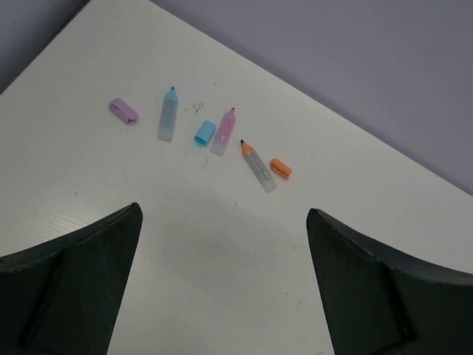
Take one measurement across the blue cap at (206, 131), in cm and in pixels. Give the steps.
Actual span ~ 4.6 cm
Endpoints: (197, 146), (211, 123)
Span in pixels = sqrt((211 - 197)**2 + (146 - 123)**2) = 27 px
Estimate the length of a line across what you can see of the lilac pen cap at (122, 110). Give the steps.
Actual span ~ 4.5 cm
Endpoints: (112, 101), (134, 121)
Span in pixels = sqrt((134 - 112)**2 + (121 - 101)**2) = 30 px
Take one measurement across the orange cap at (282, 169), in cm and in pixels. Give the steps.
Actual span ~ 4.3 cm
Endpoints: (270, 161), (289, 175)
Span in pixels = sqrt((289 - 270)**2 + (175 - 161)**2) = 24 px
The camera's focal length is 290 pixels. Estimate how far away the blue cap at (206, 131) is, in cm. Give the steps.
Depth = focal length * actual span / span in pixels = 290 * 4.6 / 27 = 49.4 cm
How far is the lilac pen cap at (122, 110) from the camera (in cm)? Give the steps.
Depth = focal length * actual span / span in pixels = 290 * 4.5 / 30 = 43.5 cm
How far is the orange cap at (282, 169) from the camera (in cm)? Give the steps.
Depth = focal length * actual span / span in pixels = 290 * 4.3 / 24 = 52.0 cm
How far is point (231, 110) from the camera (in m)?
0.54
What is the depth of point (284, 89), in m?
0.62
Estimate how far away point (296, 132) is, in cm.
59.1
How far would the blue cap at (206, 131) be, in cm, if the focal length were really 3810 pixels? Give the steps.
Depth = focal length * actual span / span in pixels = 3810 * 4.6 / 27 = 649.1 cm
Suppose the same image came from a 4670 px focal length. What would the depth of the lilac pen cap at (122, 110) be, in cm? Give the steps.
Depth = focal length * actual span / span in pixels = 4670 * 4.5 / 30 = 700.5 cm
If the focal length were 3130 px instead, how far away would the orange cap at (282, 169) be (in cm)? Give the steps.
Depth = focal length * actual span / span in pixels = 3130 * 4.3 / 24 = 560.8 cm
